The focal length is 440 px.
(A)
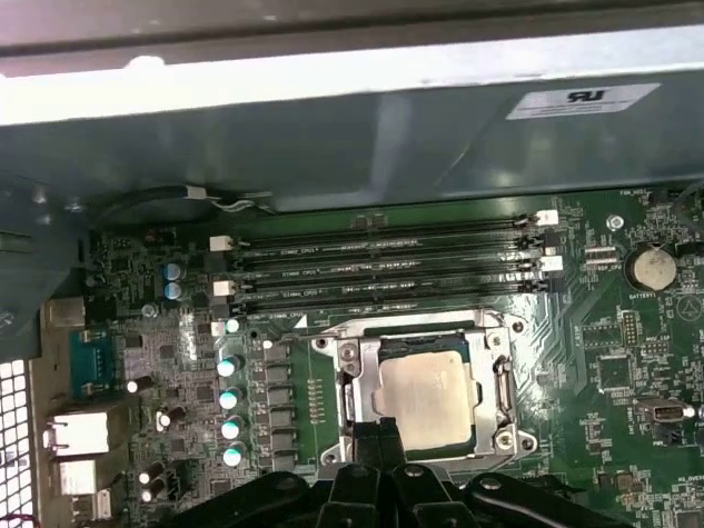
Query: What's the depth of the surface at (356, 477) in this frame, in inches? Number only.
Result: 4
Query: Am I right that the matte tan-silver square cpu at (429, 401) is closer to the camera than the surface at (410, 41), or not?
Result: no
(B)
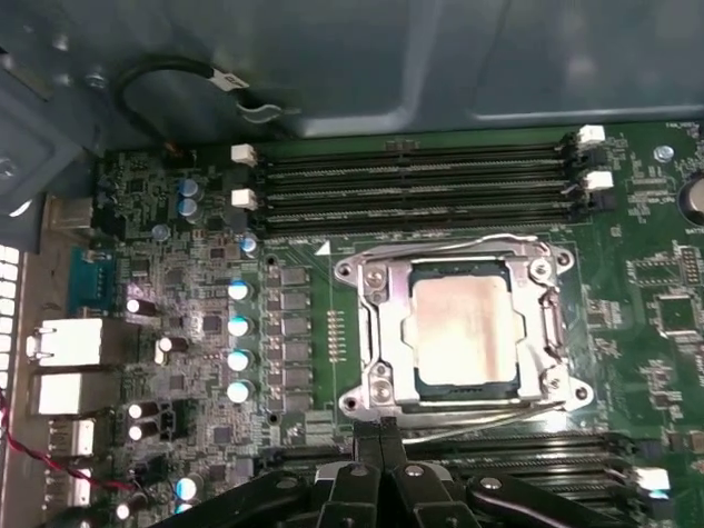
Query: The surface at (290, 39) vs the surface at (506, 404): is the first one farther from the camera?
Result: no
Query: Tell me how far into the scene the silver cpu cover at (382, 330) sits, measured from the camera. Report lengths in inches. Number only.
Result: 7
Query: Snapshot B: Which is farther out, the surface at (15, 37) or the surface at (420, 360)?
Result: surface at (420, 360)
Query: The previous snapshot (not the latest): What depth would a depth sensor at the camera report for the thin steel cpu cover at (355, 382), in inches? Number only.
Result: 8
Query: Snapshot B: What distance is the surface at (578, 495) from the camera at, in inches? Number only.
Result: 7
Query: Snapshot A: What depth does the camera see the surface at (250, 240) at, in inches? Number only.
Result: 8
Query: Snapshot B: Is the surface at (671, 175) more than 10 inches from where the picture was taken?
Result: no
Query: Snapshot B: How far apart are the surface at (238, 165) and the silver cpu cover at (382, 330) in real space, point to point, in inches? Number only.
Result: 4
